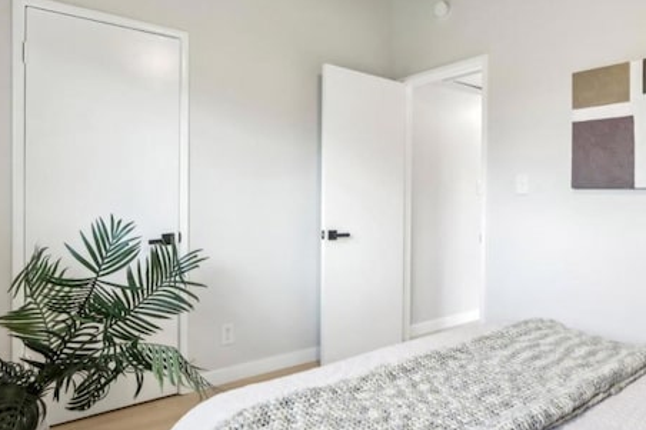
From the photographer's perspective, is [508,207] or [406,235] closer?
[508,207]

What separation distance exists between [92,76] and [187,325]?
1.38 meters

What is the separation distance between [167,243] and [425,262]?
217 centimetres

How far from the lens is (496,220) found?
3.07 metres

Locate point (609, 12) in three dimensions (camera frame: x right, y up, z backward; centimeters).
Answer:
(152, 107, -255)

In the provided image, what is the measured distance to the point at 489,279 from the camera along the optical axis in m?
3.13

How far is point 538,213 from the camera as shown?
2.87 m

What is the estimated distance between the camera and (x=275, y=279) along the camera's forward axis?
10.5ft

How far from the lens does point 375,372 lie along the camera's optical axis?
155 cm

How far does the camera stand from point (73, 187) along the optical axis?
2.47 metres

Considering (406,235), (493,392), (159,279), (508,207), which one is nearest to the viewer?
(493,392)

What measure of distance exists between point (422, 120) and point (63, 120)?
2.67 m

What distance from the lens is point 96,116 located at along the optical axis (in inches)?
98.9

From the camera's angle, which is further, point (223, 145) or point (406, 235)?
point (406, 235)

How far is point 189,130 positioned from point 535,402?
218 cm

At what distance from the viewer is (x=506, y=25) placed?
2.99 m

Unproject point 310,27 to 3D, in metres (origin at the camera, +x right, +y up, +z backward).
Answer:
(-0.08, 1.24, -3.30)

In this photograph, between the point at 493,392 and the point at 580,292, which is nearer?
the point at 493,392

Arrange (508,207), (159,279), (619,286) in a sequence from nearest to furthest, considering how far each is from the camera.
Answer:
(159,279) → (619,286) → (508,207)

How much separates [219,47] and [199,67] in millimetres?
182

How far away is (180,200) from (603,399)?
217 cm

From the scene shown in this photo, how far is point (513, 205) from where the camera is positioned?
118 inches

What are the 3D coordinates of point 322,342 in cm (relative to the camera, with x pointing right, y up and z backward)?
(0, -80, -322)
